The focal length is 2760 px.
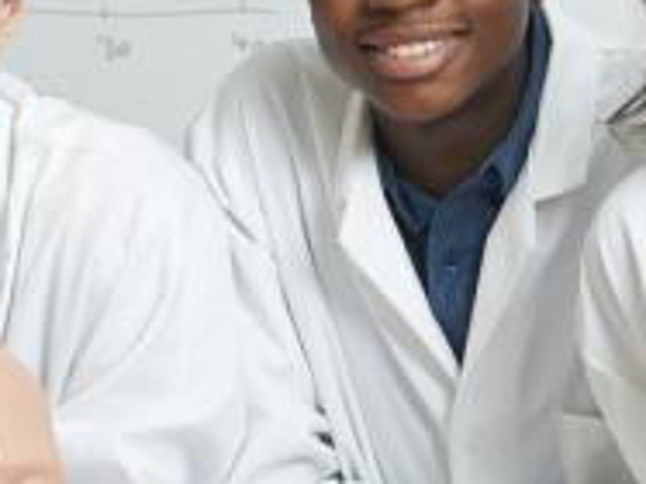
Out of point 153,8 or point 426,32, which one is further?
point 153,8

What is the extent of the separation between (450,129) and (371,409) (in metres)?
0.26

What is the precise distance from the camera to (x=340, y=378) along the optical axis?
7.85 feet

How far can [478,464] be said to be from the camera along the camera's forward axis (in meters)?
2.34

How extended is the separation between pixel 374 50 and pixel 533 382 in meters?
0.31

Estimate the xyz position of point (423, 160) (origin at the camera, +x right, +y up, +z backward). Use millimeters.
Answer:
(88, 72, -2445)

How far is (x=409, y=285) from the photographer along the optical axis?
7.73 feet

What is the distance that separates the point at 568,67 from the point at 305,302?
31 cm

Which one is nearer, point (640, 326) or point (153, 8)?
point (640, 326)

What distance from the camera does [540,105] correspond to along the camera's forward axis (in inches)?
94.9

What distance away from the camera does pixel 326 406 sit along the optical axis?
238 centimetres

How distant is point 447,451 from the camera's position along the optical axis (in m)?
2.36

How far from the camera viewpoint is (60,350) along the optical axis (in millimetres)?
2206

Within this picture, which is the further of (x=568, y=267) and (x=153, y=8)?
(x=153, y=8)

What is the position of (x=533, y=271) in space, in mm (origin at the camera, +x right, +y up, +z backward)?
(176, -25, -2334)

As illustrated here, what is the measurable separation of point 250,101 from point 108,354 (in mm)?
405

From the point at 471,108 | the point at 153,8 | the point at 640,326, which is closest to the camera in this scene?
the point at 640,326

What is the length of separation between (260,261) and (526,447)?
280 mm

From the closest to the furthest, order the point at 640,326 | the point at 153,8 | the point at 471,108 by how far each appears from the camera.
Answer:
the point at 640,326
the point at 471,108
the point at 153,8

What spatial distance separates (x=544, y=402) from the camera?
2326mm

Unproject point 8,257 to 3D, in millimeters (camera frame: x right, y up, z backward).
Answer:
(-253, -13, -2216)

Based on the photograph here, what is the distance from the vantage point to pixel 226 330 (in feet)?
7.39

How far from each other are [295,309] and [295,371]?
64 millimetres
